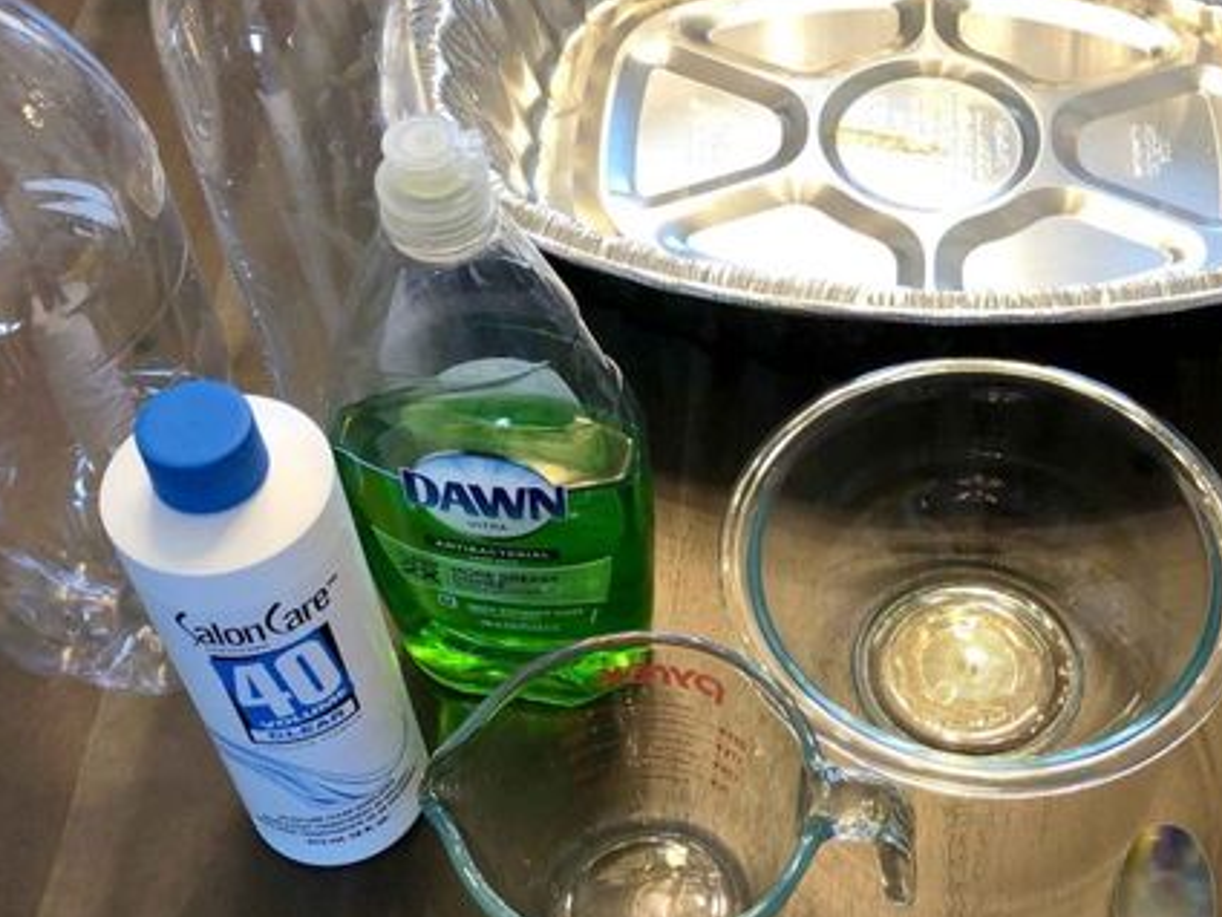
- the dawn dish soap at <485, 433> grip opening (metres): 0.086
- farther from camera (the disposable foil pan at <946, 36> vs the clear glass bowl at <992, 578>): disposable foil pan
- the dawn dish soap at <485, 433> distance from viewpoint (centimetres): 75.0
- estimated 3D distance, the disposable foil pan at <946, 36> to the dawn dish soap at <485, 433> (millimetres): 372
